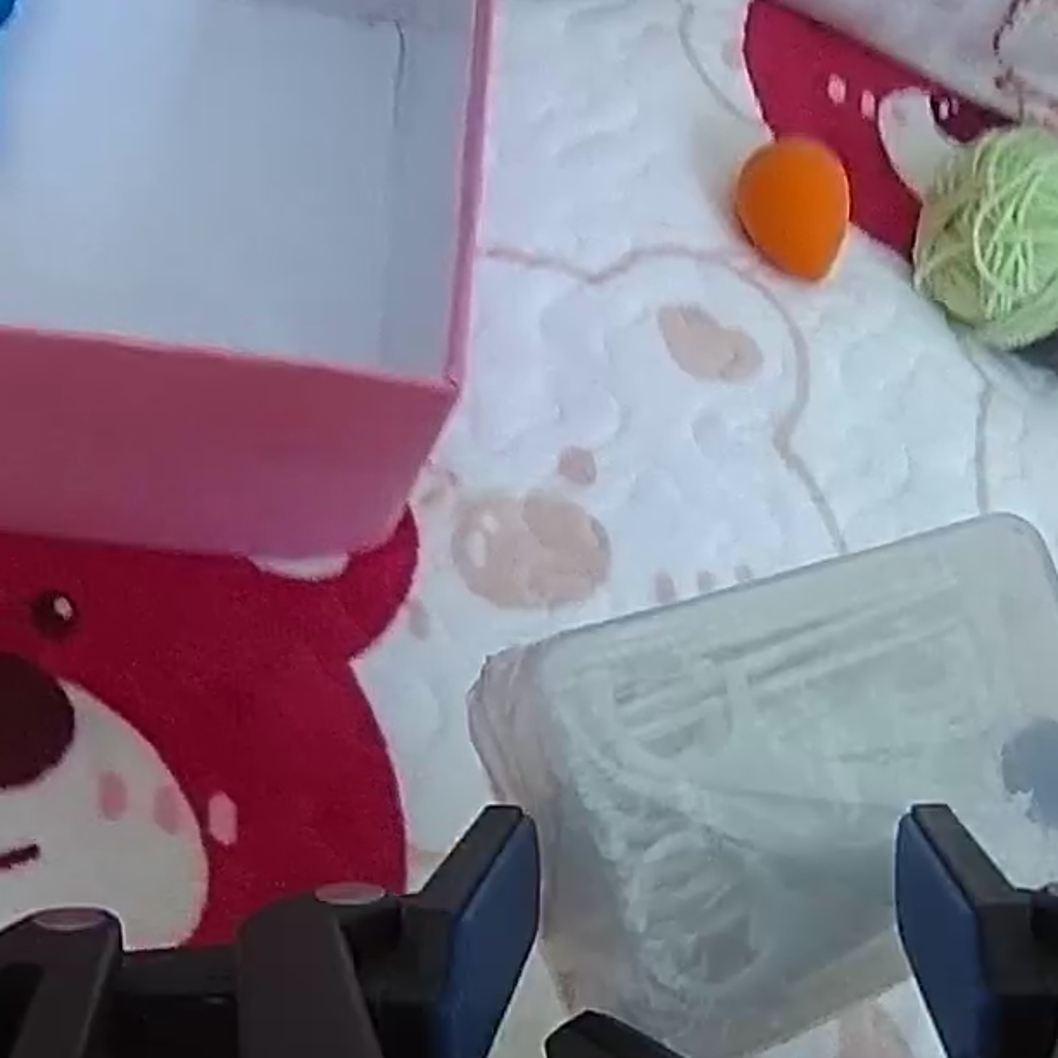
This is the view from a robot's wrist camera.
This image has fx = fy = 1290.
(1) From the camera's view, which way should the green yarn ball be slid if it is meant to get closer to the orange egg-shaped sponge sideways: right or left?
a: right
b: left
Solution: b
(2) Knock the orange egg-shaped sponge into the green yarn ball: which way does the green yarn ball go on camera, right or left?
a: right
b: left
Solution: a
